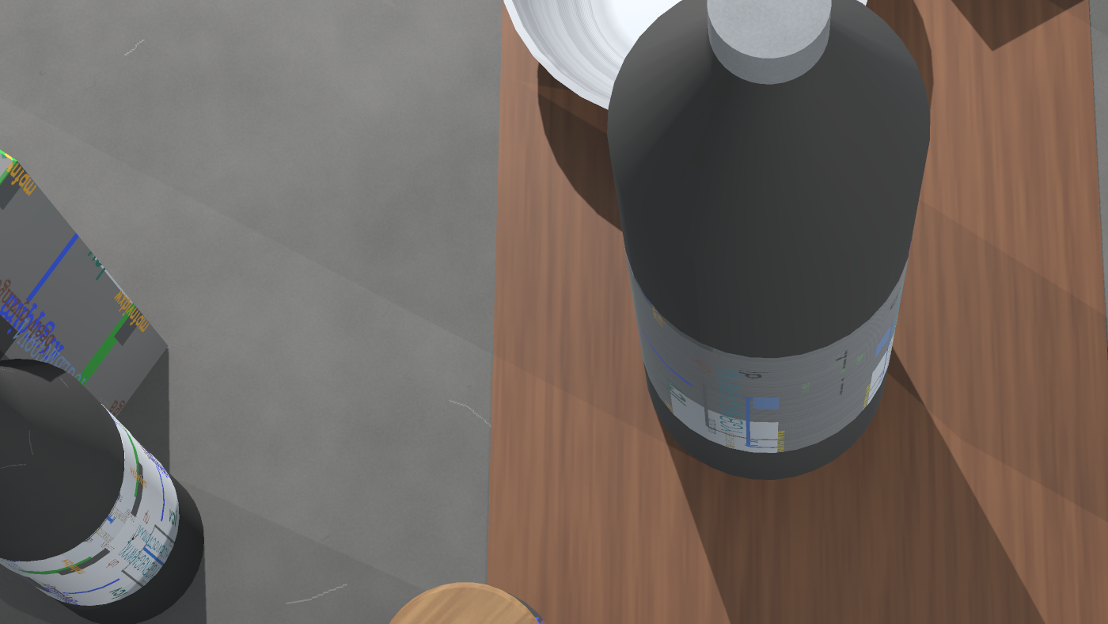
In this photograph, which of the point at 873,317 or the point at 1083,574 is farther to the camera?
the point at 1083,574

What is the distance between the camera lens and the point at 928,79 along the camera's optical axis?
0.902 m

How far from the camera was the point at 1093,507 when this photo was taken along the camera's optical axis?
0.848 m

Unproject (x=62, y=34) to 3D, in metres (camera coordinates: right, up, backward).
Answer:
(-0.193, 0.109, -0.938)

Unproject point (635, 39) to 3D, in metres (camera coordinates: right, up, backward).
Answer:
(0.031, 0.104, -0.912)

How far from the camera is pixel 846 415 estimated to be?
80.9 cm

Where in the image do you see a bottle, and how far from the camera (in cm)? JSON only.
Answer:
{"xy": [768, 222], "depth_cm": 62.6}

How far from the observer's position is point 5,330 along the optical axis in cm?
76.7

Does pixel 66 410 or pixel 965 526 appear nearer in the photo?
pixel 66 410

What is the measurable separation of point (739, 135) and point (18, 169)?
0.234m

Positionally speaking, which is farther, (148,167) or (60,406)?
(148,167)

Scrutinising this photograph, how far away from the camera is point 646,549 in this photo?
0.857 m

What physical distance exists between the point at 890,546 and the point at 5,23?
39.9 centimetres

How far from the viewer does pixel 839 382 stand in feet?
2.492

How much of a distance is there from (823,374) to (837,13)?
0.514 ft

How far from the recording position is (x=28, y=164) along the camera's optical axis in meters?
0.922

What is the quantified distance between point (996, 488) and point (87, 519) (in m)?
0.322

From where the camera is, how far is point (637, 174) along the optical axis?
0.642m
